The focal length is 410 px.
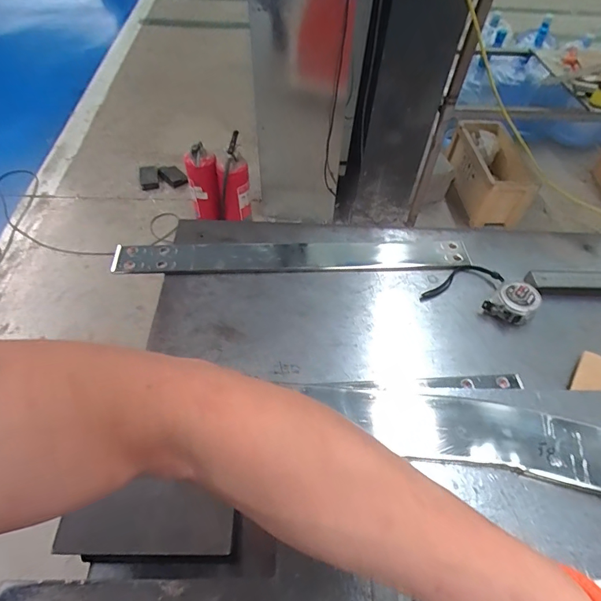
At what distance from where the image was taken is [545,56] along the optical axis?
1986 mm

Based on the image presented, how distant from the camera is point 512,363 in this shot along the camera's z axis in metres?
0.581

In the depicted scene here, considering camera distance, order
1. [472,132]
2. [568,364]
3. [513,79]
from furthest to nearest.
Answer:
[513,79]
[472,132]
[568,364]

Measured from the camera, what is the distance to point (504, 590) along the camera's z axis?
6.90 inches

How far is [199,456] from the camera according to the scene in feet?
0.662

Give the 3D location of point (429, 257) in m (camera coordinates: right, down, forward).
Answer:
(0.217, -0.072, 0.686)

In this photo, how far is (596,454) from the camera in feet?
1.131

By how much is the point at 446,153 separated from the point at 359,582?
7.742 feet

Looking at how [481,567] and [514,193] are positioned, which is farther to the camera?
[514,193]

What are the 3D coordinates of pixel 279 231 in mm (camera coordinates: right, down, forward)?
(-35, -119, 705)

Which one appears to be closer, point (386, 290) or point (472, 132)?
point (386, 290)

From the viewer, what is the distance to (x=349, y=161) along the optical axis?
2036 mm

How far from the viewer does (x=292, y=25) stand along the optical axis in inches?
56.88

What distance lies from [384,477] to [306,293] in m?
0.447

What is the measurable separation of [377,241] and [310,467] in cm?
55.8

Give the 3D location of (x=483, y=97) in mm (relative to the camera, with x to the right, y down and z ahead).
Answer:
(1026, -1139, 2289)

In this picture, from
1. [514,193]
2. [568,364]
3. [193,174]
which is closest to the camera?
[568,364]

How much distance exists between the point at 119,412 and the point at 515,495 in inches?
12.44

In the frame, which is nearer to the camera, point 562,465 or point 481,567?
point 481,567

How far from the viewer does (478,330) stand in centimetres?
61.4

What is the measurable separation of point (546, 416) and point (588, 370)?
0.853 ft

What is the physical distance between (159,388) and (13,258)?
203.2 cm

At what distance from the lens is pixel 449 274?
2.192 feet
